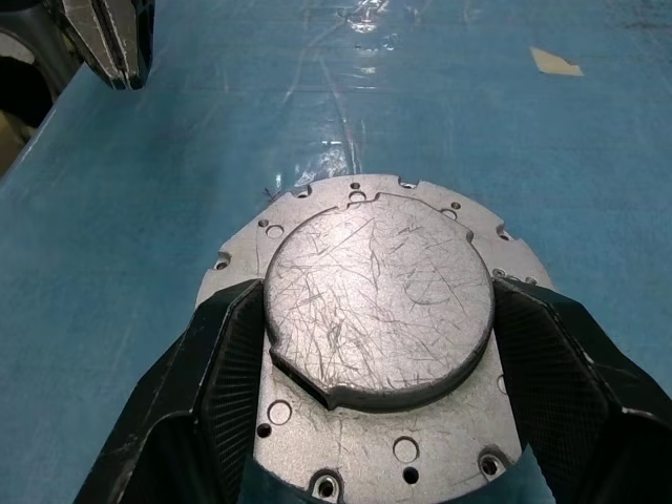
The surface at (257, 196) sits 7.4 in from the camera.
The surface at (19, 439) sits 5.1 in from the camera.
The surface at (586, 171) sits 7.9 in from the camera.
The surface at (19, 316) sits 6.1 in from the camera.
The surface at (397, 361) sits 3.4 in from the camera.
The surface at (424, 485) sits 3.1 in from the camera.
